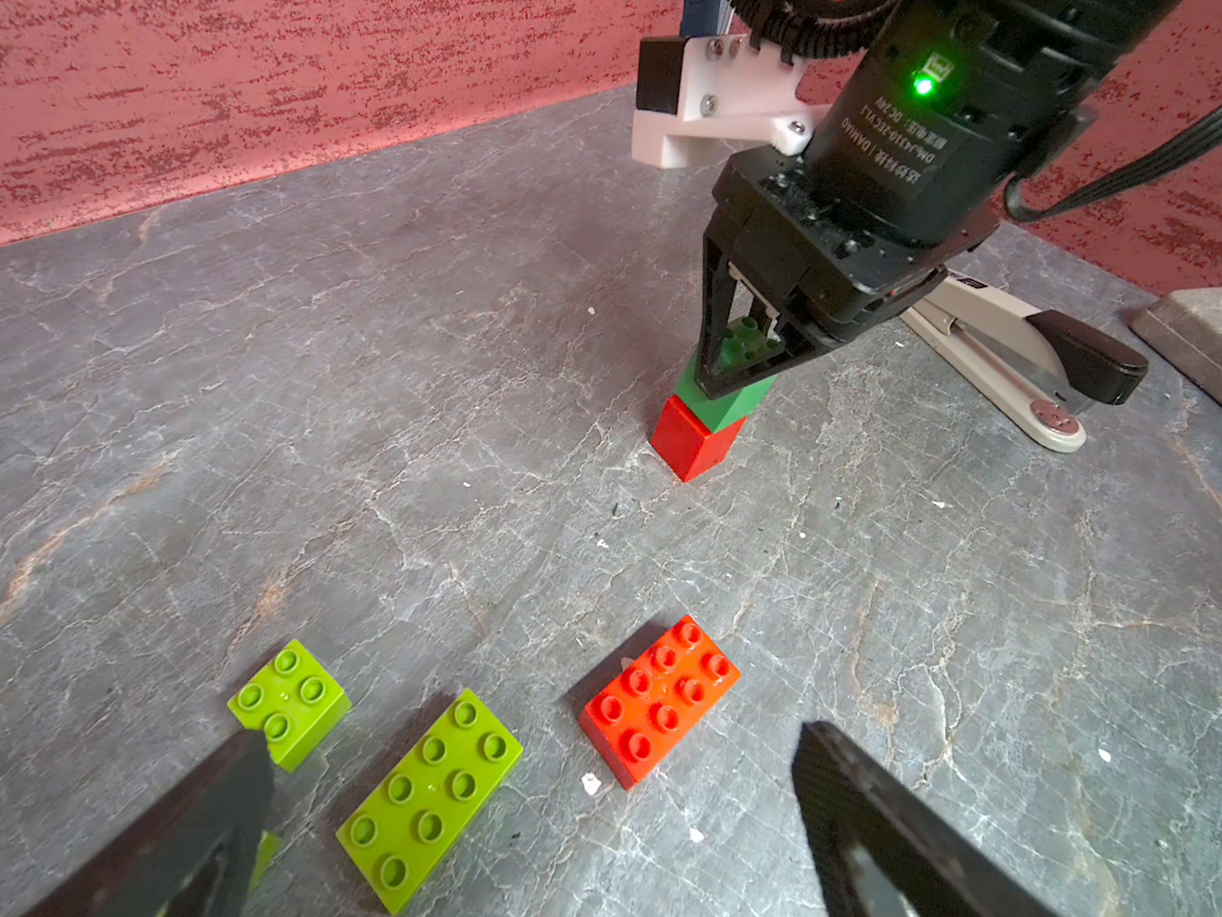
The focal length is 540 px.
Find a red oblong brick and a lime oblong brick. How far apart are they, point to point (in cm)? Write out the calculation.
Red oblong brick: pixel (659, 700), depth ≈ 22.1 cm
Lime oblong brick: pixel (429, 800), depth ≈ 19.4 cm
Difference in the image plane ≈ 9.2 cm
Depth difference = 22.1 − 19.4 = 2.7 cm
Distance = √(difference in the image plane² + depth difference²) = √(9.2² + 2.7²) = 9.6 cm
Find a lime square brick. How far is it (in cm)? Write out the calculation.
Location: (286, 700)
Opposite edges: (259, 672), (322, 740)
Span in pixels = √((322 − 259)² + (740 − 672)²) = 93 px
True span ≈ 3.6 cm
Distance = focal length × true span / span in pixels = 540 × 3.6 / 93 = 20.9 cm
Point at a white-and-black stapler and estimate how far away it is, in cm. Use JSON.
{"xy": [1013, 362], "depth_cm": 38.4}
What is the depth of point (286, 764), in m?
0.203
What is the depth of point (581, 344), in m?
0.375
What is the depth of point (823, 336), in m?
0.190
